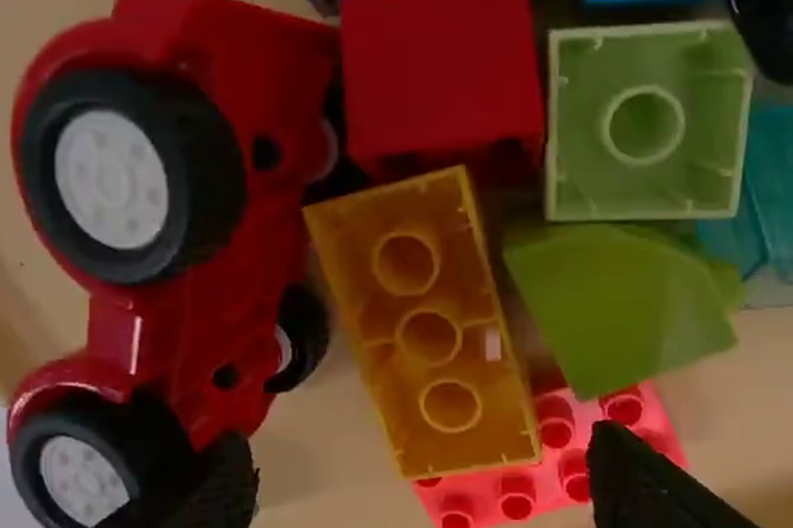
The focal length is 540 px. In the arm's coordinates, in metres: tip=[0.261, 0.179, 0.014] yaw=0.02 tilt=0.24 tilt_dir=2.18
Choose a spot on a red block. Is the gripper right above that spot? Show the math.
Red block: pixel (440, 55)
Going straight down, the gripper lands at: (435, 395)
Error right in the image ≈ 0.001 m
Error up in the image ≈ 0.067 m
Image right, in the arm's axes = (cos(yaw), sin(yaw)) = (cos(0.02), sin(0.02)) = (1.000, 0.020)
Image up, in the arm's axes = (-sin(yaw), cos(yaw)) = (-0.020, 1.000)
Move = error right · image right + error up · image up = 0.001 · (1.000, 0.020) + 0.067 · (-0.020, 1.000) = (0.000, 0.067) m
New position = tip + move = (0.261, 0.179) + (0.000, 0.067) = (0.261, 0.246) m
Length of the move = √(0.000² + 0.067²) = 0.067 m
Lined up (within 0.02 m)? 0.067 ≥ 0.02, so no
